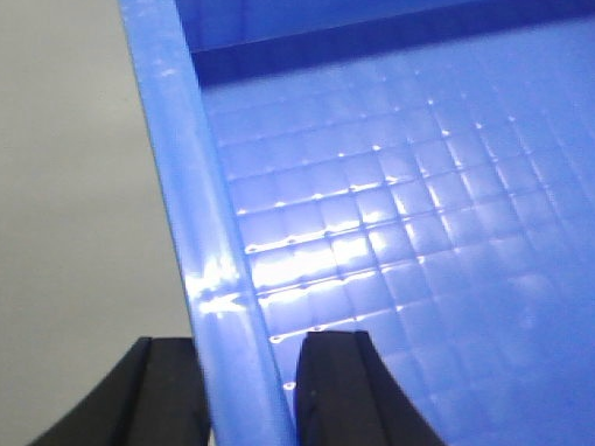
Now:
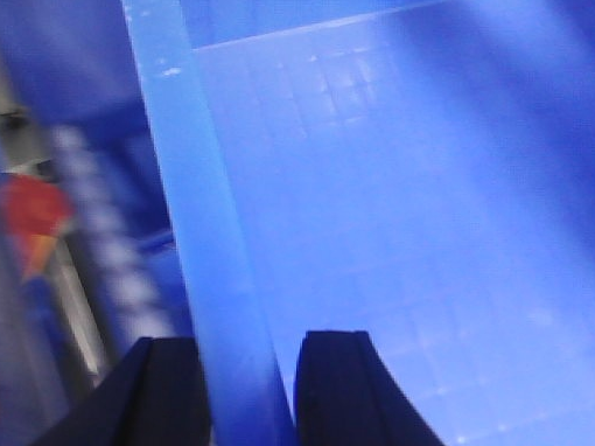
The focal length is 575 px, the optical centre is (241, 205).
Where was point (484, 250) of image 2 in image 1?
[320, 187]
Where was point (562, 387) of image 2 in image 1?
[392, 301]
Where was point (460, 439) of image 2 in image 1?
hidden
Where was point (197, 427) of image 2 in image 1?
on the gripper
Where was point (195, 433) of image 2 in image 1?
on the gripper
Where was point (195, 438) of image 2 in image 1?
on the gripper
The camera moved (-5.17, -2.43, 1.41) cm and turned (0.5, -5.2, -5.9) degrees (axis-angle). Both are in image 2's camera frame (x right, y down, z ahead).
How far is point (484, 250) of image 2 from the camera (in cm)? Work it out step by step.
Same point in image 1: (320, 187)
Lens distortion: small
Corrected for the turn = (320, 187) rotated by (-0.5, 5.2, 5.9) degrees = (375, 203)
Disparity in x = 375 - 484 = -109 px
Pixels from centre = 375 - 241 = 134 px
Depth = (focal length · move right - pixels from centre · move ahead) / disparity = (575 · (-5.17) - 134 · 1.41) / (-109) = (-2972.75 - 188.94) / (-109) = -3161.69 / (-109) = 29.0 cm
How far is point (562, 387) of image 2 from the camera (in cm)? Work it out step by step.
Same point in image 1: (392, 301)
Lens distortion: small
Corrected for the turn = (392, 301) rotated by (-0.5, 5.2, 5.9) degrees = (438, 327)
Disparity in x = 438 - 562 = -124 px
Pixels from centre = 438 - 241 = 197 px
Depth = (focal length · move right - pixels from centre · move ahead) / disparity = (575 · (-5.17) - 197 · 1.41) / (-124) = (-2972.75 - 277.77) / (-124) = -3250.52 / (-124) = 26.2 cm
